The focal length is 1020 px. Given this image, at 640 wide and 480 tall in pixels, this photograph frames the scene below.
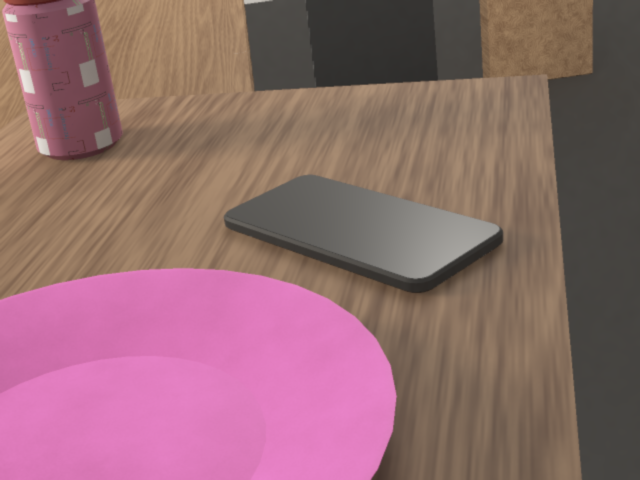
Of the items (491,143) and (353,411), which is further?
(491,143)

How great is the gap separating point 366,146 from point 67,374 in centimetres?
30.5

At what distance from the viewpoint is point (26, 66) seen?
28.26 inches

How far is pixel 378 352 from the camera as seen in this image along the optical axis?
42.5 cm

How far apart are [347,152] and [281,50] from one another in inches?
138.32

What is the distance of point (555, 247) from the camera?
0.538m

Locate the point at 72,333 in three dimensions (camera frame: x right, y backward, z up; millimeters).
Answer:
(-120, -493, -45)

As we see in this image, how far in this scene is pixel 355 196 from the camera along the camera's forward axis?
0.608m

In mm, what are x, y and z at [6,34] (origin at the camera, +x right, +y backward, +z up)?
(-360, -1165, 236)

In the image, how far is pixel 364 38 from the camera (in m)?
2.172

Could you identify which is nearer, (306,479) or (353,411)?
(306,479)

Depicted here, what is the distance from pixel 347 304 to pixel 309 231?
76 mm

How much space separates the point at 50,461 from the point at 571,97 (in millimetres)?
3003

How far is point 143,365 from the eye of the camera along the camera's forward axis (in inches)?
18.54

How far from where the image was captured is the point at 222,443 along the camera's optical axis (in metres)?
0.410

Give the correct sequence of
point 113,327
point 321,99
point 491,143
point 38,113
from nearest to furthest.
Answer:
1. point 113,327
2. point 491,143
3. point 38,113
4. point 321,99

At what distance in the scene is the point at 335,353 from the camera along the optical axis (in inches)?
17.22

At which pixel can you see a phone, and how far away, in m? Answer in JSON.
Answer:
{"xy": [366, 231], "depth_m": 0.563}
